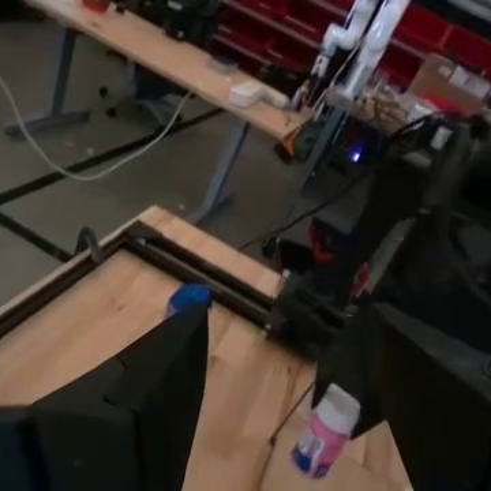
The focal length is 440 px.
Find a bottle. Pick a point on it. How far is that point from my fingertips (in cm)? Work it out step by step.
Where the fingertips would meet: pixel (294, 327), depth ≈ 11.0 cm
Bottle: pixel (334, 418), depth ≈ 38.6 cm
Forward = object depth - fingertip depth = 38.6 - 11.0 = 27.6 cm
Right of the fingertips ≈ 6.1 cm
Down from the fingertips ≈ 12.8 cm
Distance = √(forward² + right² + down²) = √(27.6² + 6.1² + 12.8²) = 31.0 cm
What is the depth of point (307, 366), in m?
0.78
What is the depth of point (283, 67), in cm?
255.4
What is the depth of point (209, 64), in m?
2.66
